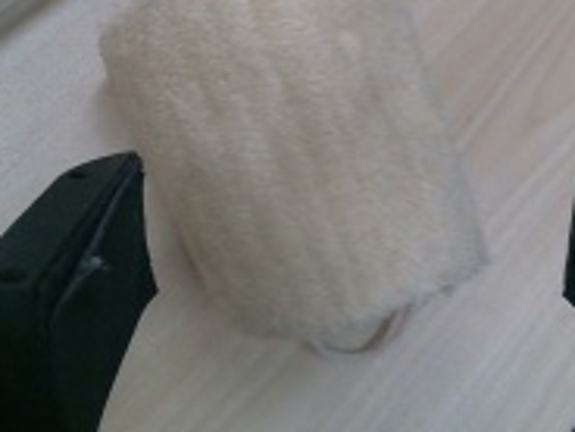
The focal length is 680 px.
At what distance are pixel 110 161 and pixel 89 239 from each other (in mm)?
19

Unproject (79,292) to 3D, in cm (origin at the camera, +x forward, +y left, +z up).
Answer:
(7.4, 2.2, -0.8)

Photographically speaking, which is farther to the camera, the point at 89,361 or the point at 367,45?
the point at 367,45

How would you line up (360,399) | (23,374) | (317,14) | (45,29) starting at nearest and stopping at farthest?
(23,374) < (317,14) < (45,29) < (360,399)

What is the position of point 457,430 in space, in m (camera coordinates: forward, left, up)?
(0.196, -0.048, -0.060)

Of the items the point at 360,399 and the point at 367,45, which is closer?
the point at 367,45

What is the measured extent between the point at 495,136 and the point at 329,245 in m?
0.101

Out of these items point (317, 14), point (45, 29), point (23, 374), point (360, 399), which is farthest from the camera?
point (360, 399)

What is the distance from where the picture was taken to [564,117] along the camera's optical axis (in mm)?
215

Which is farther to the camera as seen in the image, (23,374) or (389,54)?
(389,54)

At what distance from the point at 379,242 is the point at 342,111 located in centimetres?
2.6

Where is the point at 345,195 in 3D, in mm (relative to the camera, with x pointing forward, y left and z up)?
(127, -11, 4)

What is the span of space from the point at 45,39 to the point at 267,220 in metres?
0.081

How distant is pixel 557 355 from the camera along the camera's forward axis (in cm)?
20.9

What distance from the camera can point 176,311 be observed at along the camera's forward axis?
6.84 inches

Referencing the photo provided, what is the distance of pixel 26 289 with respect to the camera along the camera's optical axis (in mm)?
67

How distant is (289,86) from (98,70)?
2.73 inches

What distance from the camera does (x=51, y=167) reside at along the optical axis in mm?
165

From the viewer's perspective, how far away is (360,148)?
0.126 meters

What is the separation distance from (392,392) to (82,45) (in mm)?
124

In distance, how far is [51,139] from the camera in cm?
16.6

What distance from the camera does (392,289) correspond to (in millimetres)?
130

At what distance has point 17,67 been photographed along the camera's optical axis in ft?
0.537
